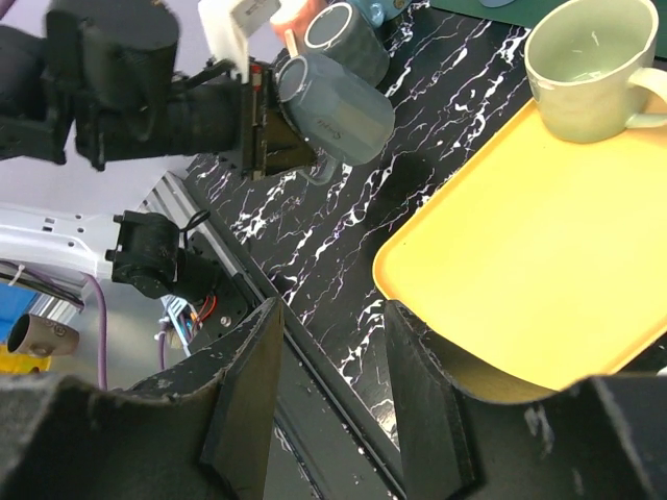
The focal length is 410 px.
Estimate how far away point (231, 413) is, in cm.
7.9
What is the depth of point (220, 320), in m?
0.532
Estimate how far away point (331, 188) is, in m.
0.523
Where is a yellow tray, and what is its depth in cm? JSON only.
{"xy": [532, 260], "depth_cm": 35.5}
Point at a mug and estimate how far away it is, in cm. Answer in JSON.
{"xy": [339, 33], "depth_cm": 48.6}
